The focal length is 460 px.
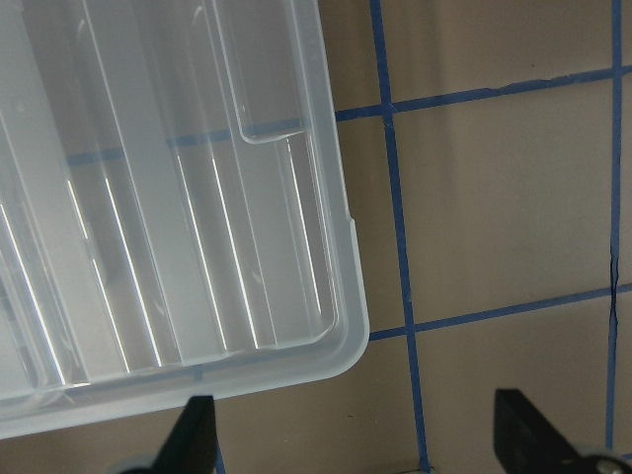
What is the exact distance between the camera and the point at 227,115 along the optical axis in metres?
0.433

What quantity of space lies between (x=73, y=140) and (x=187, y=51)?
0.440 ft

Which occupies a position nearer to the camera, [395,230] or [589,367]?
[395,230]

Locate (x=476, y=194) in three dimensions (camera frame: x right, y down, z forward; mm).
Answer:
(164, -45, 477)

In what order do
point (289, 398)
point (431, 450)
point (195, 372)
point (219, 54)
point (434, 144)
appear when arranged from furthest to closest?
point (431, 450) > point (289, 398) > point (434, 144) > point (219, 54) > point (195, 372)

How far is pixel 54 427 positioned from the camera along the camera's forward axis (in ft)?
1.005

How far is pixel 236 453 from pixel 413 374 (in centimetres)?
22.4

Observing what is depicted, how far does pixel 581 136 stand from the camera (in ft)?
1.545

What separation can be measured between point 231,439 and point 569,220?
0.448 m

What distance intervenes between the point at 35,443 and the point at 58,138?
1.107ft

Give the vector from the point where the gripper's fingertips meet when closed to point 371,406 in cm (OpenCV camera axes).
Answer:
(5.0, 13.8, 37.2)

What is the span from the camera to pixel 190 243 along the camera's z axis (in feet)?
1.516

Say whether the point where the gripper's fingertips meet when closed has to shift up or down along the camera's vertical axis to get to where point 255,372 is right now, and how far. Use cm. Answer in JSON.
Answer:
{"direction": "down", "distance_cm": 3.7}

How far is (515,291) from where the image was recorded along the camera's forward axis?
51.1 centimetres

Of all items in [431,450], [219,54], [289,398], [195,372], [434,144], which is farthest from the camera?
[431,450]

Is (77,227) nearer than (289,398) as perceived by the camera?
Yes

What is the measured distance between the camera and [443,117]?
1.486 feet

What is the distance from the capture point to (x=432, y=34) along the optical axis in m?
0.432

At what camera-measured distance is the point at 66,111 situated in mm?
418

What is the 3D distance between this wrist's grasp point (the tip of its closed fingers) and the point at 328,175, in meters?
0.152

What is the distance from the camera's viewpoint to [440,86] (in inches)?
17.52

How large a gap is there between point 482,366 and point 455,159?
0.244 meters

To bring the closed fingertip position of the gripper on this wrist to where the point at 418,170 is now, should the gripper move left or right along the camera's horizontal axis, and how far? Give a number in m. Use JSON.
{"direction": "right", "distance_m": 0.089}

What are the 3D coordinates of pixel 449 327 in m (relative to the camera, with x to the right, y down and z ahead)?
(0.147, 0.101, 0.514)

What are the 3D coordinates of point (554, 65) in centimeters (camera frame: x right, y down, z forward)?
(23.2, -16.9, 45.0)

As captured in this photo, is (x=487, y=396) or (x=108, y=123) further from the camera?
(x=487, y=396)

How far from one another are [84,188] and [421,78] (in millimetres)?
339
